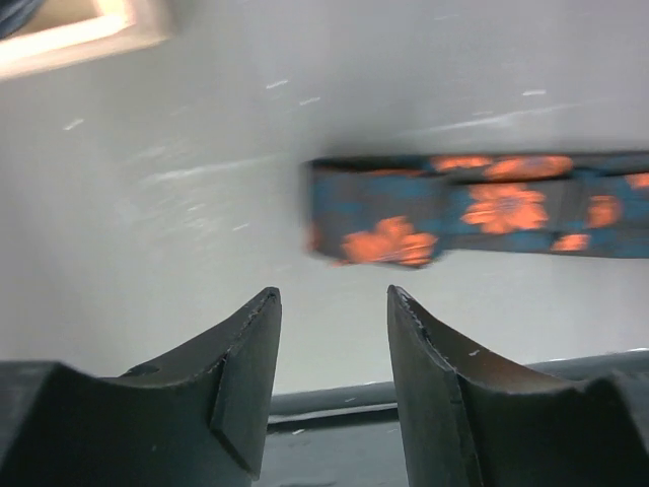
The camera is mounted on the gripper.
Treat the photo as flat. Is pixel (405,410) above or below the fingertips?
Below.
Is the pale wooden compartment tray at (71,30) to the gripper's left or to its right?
Left.
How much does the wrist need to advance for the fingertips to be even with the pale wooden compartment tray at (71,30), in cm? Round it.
11 cm.
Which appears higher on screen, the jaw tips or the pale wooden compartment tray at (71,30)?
The pale wooden compartment tray at (71,30).
